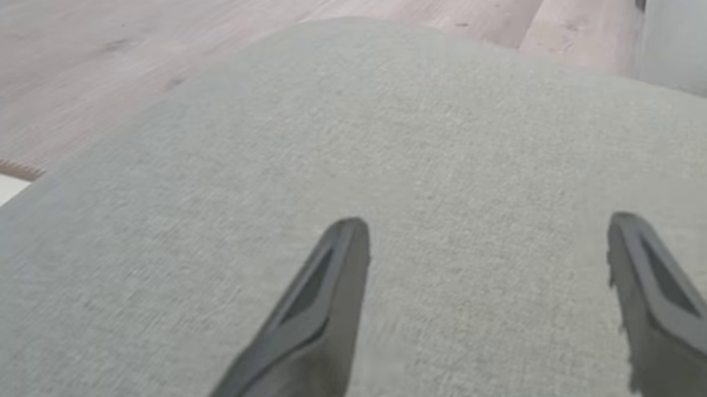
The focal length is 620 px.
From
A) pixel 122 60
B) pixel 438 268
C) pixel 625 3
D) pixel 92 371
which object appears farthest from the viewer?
pixel 625 3

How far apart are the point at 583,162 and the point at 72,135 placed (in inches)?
33.07

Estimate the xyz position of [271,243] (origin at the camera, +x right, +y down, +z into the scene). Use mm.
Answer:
(-34, 19, 280)

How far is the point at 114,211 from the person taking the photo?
0.303m

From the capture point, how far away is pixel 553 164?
0.330 m

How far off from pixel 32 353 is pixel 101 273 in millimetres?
40

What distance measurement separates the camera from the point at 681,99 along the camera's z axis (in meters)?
0.428

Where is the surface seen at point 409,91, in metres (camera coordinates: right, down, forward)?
(0.036, -0.069, 0.396)

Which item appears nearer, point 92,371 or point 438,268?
point 92,371

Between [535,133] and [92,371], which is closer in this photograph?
[92,371]

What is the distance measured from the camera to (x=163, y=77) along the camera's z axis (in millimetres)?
1138

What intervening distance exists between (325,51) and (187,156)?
157mm

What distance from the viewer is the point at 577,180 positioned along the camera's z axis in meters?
0.320

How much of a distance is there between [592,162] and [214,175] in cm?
20.1

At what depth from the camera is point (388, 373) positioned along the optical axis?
22.8cm

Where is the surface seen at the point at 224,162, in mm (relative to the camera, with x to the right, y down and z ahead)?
(-63, -19, 331)

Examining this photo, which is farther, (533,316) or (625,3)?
(625,3)

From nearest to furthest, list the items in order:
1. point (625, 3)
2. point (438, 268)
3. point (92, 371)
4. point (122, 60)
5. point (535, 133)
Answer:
point (92, 371) < point (438, 268) < point (535, 133) < point (122, 60) < point (625, 3)

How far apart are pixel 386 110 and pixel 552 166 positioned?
0.106m

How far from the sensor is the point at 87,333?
0.247m

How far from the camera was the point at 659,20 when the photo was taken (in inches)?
40.76

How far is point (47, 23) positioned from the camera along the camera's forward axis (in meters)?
1.264

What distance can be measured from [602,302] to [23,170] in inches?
22.54
